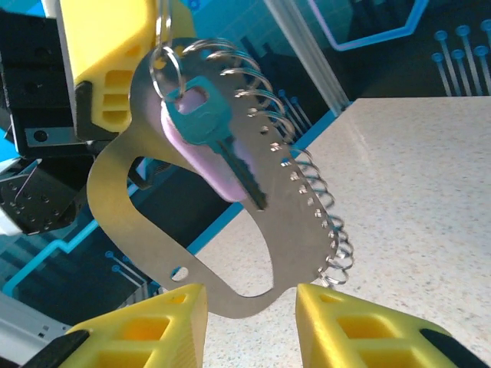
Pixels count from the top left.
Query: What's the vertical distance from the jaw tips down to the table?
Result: The tool tip's height over the table is 29.5 cm.
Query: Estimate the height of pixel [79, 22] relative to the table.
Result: Pixel [79, 22] is 38.8 cm above the table.
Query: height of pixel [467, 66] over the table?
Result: Relative to the table, the height of pixel [467, 66] is 6.1 cm.
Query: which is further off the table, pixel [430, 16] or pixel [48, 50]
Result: The one that's higher is pixel [48, 50].
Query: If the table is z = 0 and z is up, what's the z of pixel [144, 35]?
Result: Measured up from the table, pixel [144, 35] is at 37.1 cm.
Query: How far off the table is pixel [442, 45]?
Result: Relative to the table, the height of pixel [442, 45] is 10.7 cm.
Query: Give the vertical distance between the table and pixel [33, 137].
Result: Measured up from the table, pixel [33, 137] is at 37.6 cm.
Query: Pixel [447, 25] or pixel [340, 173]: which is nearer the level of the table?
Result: The one that's lower is pixel [340, 173].
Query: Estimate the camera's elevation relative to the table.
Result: The camera is 36.0 cm above the table.
